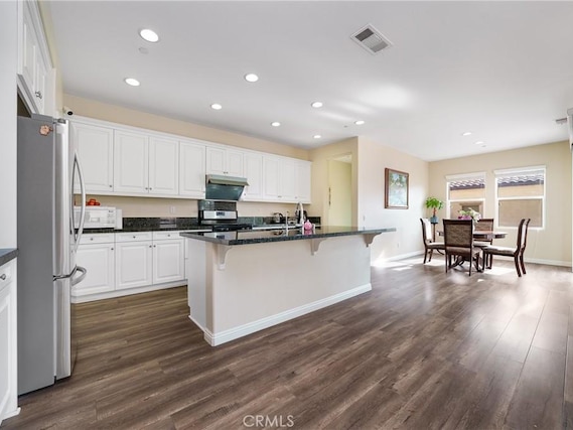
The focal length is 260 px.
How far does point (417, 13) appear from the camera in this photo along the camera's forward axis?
6.80 ft

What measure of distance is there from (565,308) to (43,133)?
5.19 metres

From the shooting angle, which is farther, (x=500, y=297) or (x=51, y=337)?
(x=500, y=297)

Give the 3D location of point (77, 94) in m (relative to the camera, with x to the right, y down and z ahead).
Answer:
(-2.81, -1.62, 3.35)

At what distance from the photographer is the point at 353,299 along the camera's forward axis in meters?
3.30

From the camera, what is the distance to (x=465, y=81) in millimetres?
3137

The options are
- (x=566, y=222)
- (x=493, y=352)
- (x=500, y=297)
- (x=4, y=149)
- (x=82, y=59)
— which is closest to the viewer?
(x=4, y=149)

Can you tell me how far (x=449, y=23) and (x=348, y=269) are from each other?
2.63 metres

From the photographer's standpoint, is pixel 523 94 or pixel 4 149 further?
pixel 523 94

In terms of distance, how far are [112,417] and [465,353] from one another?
244cm

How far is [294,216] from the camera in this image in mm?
6053

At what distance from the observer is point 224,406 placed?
1447mm

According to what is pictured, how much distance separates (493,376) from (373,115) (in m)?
3.61

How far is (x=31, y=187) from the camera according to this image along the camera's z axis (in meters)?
1.47

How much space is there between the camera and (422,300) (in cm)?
332

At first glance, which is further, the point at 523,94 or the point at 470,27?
the point at 523,94

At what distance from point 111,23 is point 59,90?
140 centimetres

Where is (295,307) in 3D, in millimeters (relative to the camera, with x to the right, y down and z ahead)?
(88, 980, 2726)

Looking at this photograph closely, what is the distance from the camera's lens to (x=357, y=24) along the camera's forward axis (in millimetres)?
2189

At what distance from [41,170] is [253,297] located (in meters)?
1.78

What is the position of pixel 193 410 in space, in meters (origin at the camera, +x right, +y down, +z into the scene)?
(-0.52, 1.09, 1.41)

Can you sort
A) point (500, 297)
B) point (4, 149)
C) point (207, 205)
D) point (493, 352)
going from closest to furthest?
point (4, 149) → point (493, 352) → point (500, 297) → point (207, 205)

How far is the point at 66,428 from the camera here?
127cm
